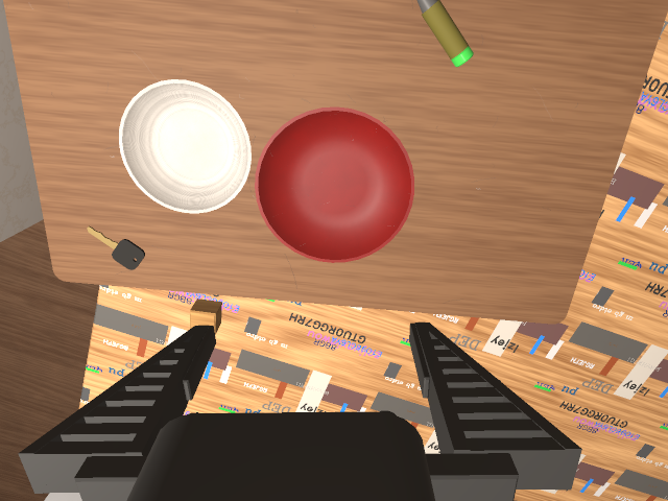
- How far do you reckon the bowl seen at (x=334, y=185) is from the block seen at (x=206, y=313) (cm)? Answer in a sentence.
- The block seen at (x=206, y=313) lies at a distance from the bowl seen at (x=334, y=185) of about 18.5 cm.
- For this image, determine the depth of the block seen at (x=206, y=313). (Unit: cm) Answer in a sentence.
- Seen from the camera, the block seen at (x=206, y=313) lies at a depth of 46.1 cm.
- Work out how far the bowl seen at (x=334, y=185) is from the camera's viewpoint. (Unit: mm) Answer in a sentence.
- The range from the camera to the bowl seen at (x=334, y=185) is 426 mm.
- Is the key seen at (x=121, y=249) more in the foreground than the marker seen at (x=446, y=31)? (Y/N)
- N
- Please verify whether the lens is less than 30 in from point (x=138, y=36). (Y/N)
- Y
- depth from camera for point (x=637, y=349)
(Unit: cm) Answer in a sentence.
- From where the picture was taken, point (x=637, y=349) is about 49.1 cm away.
